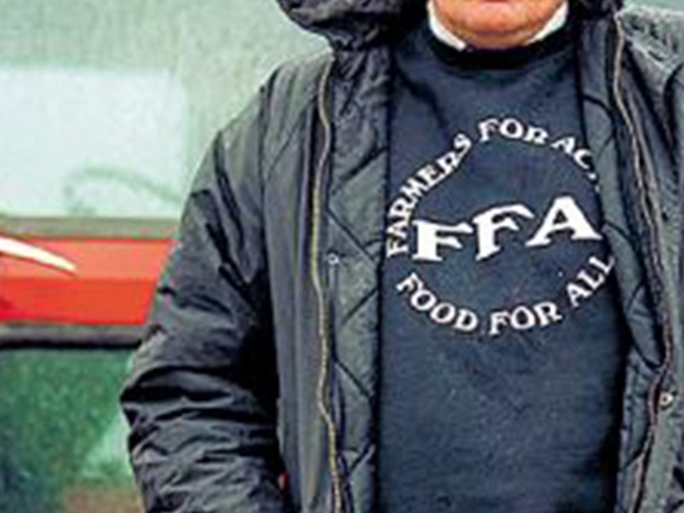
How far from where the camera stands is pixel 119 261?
293 cm

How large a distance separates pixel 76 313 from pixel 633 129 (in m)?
1.07

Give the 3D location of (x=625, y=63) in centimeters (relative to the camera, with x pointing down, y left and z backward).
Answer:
(-17, -26, -209)

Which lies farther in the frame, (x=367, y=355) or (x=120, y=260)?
(x=120, y=260)

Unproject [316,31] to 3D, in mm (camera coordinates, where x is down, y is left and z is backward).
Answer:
(-210, 23, -2172)

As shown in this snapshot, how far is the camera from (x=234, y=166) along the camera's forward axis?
2171mm

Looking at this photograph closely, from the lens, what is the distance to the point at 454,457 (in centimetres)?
197

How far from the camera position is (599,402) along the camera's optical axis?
77.6 inches

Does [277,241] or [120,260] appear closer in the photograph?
[277,241]

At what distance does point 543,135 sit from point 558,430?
0.89ft

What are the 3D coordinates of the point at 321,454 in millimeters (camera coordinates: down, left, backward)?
(169, 17, -1991)

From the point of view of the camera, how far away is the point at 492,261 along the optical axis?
2006mm

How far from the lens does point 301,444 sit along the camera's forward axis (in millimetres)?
2045

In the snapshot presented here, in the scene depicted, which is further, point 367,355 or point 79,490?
point 79,490

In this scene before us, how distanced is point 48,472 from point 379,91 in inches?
39.2

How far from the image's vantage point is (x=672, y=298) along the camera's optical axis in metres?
1.96

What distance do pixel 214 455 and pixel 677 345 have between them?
0.43m

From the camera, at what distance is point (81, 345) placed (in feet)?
9.60

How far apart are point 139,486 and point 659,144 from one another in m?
0.56

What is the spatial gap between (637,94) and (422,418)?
0.35 m

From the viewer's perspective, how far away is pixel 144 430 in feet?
6.95
